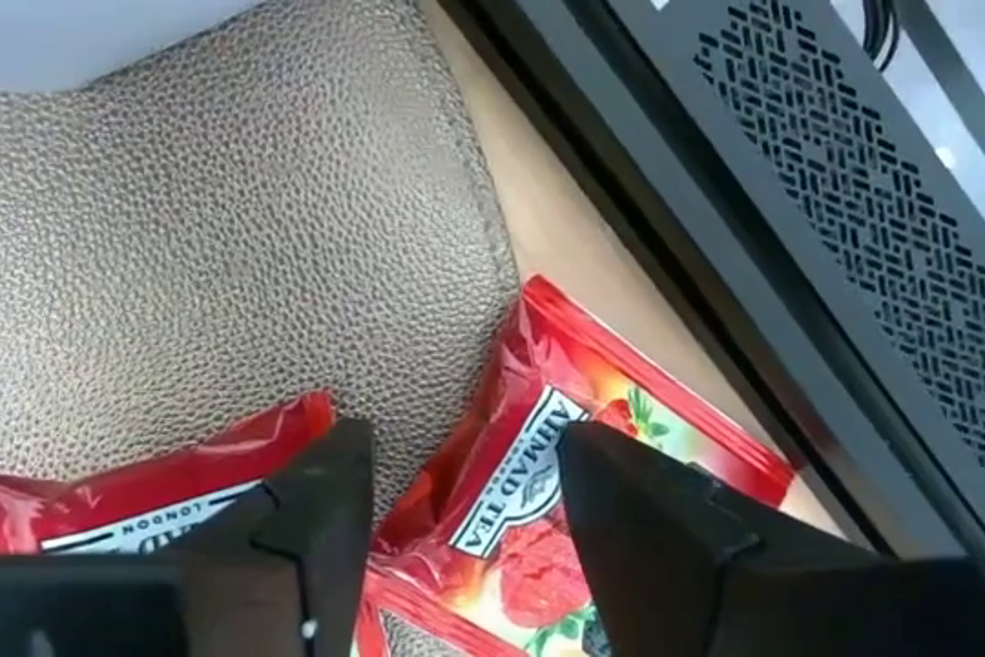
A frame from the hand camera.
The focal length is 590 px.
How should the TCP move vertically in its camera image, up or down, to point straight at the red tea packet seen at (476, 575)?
down

